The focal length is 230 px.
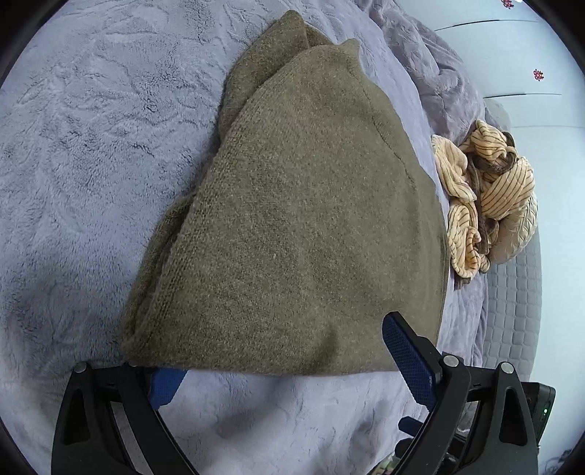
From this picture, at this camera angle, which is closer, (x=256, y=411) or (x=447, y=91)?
(x=256, y=411)

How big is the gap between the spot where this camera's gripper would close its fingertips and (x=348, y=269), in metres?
0.041

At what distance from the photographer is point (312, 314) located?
4.46 inches

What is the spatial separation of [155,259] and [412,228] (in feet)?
0.728

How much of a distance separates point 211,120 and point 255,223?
0.056 meters

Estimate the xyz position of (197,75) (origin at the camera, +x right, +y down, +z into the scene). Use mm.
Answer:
(-46, -85, 78)

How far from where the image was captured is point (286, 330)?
0.322ft

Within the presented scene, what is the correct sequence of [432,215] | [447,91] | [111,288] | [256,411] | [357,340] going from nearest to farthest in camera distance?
1. [111,288]
2. [256,411]
3. [357,340]
4. [432,215]
5. [447,91]

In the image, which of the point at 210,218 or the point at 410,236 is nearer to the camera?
the point at 210,218

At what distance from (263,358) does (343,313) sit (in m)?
0.065

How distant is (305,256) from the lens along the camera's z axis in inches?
4.22

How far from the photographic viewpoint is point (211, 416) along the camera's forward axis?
3.42 inches

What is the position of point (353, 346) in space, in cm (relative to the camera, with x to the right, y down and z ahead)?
(4.3, 6.9, 14.7)

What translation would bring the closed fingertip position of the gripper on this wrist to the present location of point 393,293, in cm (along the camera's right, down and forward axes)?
(8.9, 0.4, 5.2)

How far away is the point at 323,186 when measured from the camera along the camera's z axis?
4.66 inches

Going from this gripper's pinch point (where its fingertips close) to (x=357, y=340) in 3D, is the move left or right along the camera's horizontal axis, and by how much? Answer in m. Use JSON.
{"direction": "right", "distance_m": 0.047}

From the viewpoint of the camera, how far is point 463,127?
456 mm

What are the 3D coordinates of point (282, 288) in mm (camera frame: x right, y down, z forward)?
(-5, 17, 97)

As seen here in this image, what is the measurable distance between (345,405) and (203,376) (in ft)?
0.475

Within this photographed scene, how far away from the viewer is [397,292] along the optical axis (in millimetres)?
186

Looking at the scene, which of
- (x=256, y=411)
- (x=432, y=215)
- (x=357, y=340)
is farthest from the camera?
(x=432, y=215)

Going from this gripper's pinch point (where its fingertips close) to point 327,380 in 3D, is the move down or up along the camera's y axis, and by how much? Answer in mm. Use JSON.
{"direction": "down", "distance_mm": 62}

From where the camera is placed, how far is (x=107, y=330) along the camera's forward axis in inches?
2.39

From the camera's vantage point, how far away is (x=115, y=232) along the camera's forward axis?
0.211 ft

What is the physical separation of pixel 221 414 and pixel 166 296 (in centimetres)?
8.0

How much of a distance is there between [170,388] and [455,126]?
764 millimetres

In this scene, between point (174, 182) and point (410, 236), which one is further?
point (410, 236)
